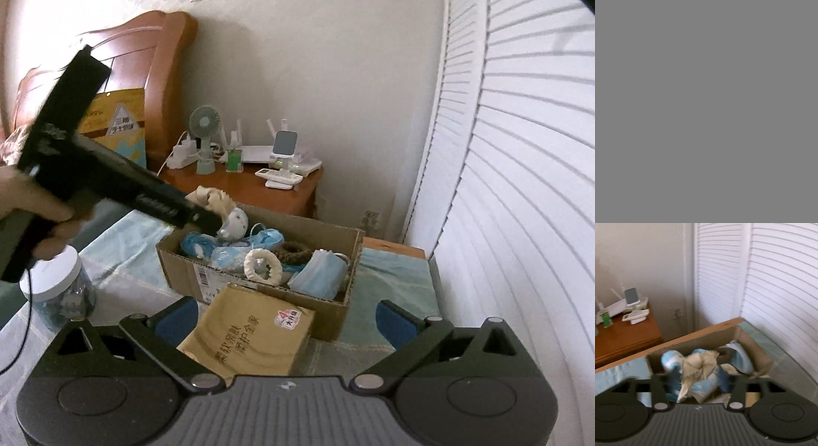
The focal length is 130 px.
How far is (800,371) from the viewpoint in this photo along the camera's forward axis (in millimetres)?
283

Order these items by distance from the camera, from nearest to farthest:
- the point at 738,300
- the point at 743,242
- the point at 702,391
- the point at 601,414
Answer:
1. the point at 601,414
2. the point at 702,391
3. the point at 743,242
4. the point at 738,300

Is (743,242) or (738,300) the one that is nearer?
(743,242)

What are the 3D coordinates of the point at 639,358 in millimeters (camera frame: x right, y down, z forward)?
(-178, 64, 303)

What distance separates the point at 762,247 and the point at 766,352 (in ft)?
1.07

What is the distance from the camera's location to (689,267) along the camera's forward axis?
0.77 meters

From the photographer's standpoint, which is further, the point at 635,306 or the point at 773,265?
the point at 635,306

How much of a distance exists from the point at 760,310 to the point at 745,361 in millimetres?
239

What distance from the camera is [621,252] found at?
19.21 inches

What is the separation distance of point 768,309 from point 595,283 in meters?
0.88

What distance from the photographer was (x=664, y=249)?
624mm

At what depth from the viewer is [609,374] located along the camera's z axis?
9.93 inches

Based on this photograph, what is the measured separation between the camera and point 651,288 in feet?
2.40

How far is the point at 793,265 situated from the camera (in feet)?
0.81

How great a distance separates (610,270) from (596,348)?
45.3 cm

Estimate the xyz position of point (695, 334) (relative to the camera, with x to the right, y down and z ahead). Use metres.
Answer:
(-0.032, -0.001, 0.392)

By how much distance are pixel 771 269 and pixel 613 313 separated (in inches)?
28.86

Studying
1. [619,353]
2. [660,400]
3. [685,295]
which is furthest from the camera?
[685,295]

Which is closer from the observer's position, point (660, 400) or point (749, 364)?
point (660, 400)

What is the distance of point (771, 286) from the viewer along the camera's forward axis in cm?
34.1

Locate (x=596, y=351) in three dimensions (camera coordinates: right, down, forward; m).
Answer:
(-0.447, 0.069, 0.372)

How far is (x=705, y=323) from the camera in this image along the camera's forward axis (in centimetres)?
90.7

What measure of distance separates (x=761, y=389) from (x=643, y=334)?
49.2cm
